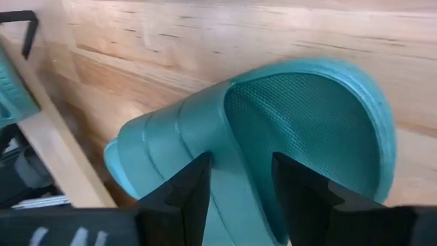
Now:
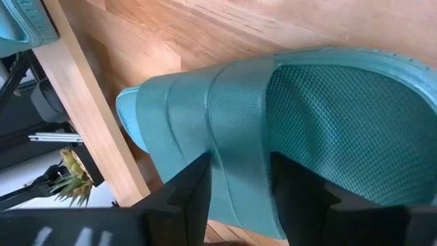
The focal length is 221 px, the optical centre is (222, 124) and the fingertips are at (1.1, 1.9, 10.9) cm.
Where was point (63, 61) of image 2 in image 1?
[45, 129]
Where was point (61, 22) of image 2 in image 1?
[41, 97]
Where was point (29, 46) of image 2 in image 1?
[13, 121]
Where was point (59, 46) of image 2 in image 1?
[41, 117]
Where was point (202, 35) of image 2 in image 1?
[155, 94]
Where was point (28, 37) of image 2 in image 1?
[12, 114]
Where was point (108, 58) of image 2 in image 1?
[86, 120]
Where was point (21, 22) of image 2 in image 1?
[5, 103]
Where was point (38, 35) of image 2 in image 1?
[21, 111]
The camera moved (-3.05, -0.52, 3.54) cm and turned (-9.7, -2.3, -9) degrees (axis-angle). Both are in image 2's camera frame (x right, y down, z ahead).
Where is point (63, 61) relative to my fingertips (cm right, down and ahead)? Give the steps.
Match in image 1: (45, 129)
Lens distortion: small
Corrected for the turn = (45, 129) rotated by (9.7, 2.3, 9) degrees = (60, 65)
Parallax in y = 65 - 61 = 4 px, too small to triangulate
Estimated depth ~ 25.1 cm
Right of the camera ~ -18.4 cm
Down from the camera ~ -7.2 cm
Offset = (right, down, depth) - fingertips = (-18.4, -7.2, 25.1) - (1.1, 1.9, 10.9) = (-19.5, -9.1, 14.2) cm
If I closed now, would that point be between the fingertips? no
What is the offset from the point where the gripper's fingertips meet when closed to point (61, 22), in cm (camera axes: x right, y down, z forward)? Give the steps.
Match in image 1: (41, 97)
Lens distortion: small
Corrected for the turn = (41, 97) rotated by (9.7, 2.3, 9) degrees = (57, 31)
Parallax in y = 31 - 22 = 9 px, too small to triangulate
Estimated depth ~ 21.1 cm
Right of the camera ~ -15.6 cm
Down from the camera ~ -9.9 cm
Offset = (right, down, depth) - fingertips = (-15.6, -9.9, 21.1) - (1.1, 1.9, 10.9) = (-16.7, -11.8, 10.2) cm
If I closed now, would that point be between the fingertips? no
